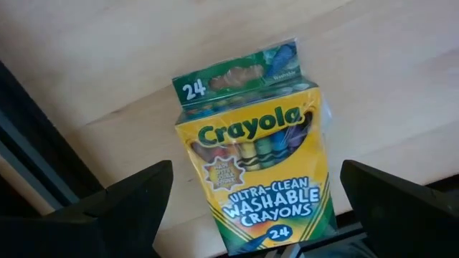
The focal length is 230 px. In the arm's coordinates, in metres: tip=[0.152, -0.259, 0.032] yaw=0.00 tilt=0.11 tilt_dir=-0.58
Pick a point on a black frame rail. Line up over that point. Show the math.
Black frame rail: at (43, 165)
Spot straight below the gripper: (247, 154)
Gap right in the image ≈ -0.124 m
Gap up in the image ≈ -0.014 m
Image right, in the arm's axes = (cos(yaw), sin(yaw)) = (cos(0.00), sin(0.00)) = (1.000, 0.000)
Image up, in the arm's axes = (-sin(yaw), cos(yaw)) = (0.000, 1.000)
Move = gap right × image right + gap up × image up = -0.124 × (1.000, 0.000) + (-0.014) × (0.000, 1.000) = (-0.124, -0.014) m
New position = tip + move = (0.152, -0.259) + (-0.124, -0.014) = (0.028, -0.273) m
Distance to move = √((-0.124)² + (-0.014)²) = 0.125 m
Lined up before the move (within 0.02 m)? 0.125 ≥ 0.02, so no
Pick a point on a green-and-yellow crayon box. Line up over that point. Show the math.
Green-and-yellow crayon box: at (259, 165)
Spot straight below the gripper: (247, 154)
Gap right in the image ≈ 0.006 m
Gap up in the image ≈ -0.007 m
Image right, in the arm's axes = (cos(yaw), sin(yaw)) = (cos(0.00), sin(0.00)) = (1.000, 0.000)
Image up, in the arm's axes = (-sin(yaw), cos(yaw)) = (0.000, 1.000)
Move = gap right × image right + gap up × image up = 0.006 × (1.000, 0.000) + (-0.007) × (0.000, 1.000) = (0.006, -0.007) m
New position = tip + move = (0.152, -0.259) + (0.006, -0.007) = (0.158, -0.266) m
Distance to move = √(0.006² + (-0.007)²) = 0.009 m
Lined up before the move (within 0.02 m)? 0.009 < 0.02, so yes
